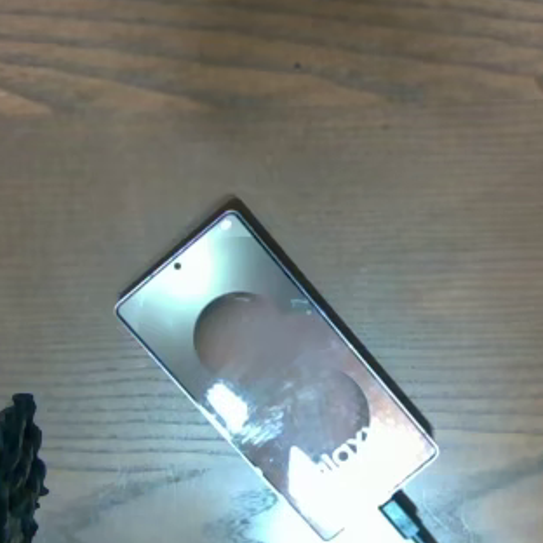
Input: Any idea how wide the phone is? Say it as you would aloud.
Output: eighty millimetres
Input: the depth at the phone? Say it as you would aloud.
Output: two hundred seventy-three millimetres
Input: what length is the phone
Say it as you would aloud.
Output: one hundred sixty-three millimetres
